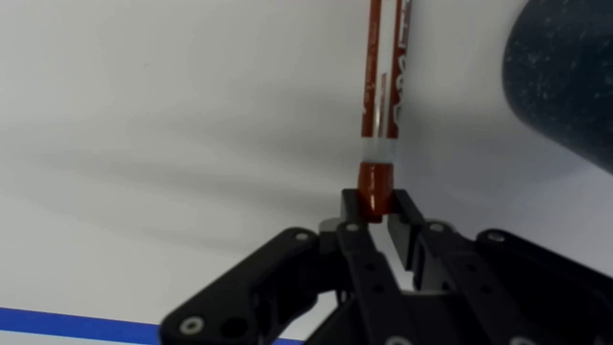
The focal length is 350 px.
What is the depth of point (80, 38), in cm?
16.9
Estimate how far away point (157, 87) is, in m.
0.18
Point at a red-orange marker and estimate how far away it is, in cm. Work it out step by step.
Location: (380, 77)
Edge pixels: (364, 109), (400, 112)
Apparent span = √((400 − 364)² + (112 − 109)²) = 36 px
True span ≈ 1.5 cm
Distance from the camera = focal length × true span ÷ apparent span = 350 × 1.5 ÷ 36 = 14.6 cm
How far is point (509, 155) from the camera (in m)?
0.22
